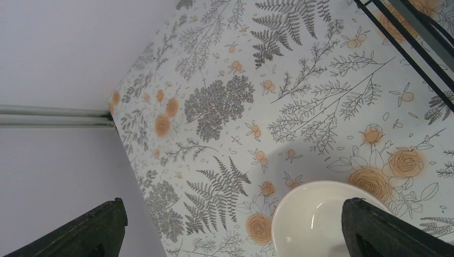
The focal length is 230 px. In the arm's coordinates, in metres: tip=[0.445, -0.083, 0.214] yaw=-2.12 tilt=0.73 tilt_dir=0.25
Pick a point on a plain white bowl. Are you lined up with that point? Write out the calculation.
Plain white bowl: pixel (306, 225)
Going straight down, the gripper lands at: (328, 163)
Gap right in the image: about -0.021 m
Gap up in the image: about -0.067 m
Image right, in the arm's axes = (cos(yaw), sin(yaw)) = (cos(-2.12), sin(-2.12)) = (-0.522, -0.853)
Image up, in the arm's axes = (-sin(yaw), cos(yaw)) = (0.853, -0.522)
Move = gap right * image right + gap up * image up = -0.021 * (-0.522, -0.853) + (-0.067) * (0.853, -0.522) = (-0.046, 0.053) m
New position = tip + move = (0.445, -0.083) + (-0.046, 0.053) = (0.399, -0.030) m
Distance to move = sqrt((-0.046)^2 + 0.053^2) = 0.070 m
Lined up (within 0.02 m)? 0.070 >= 0.02, so no
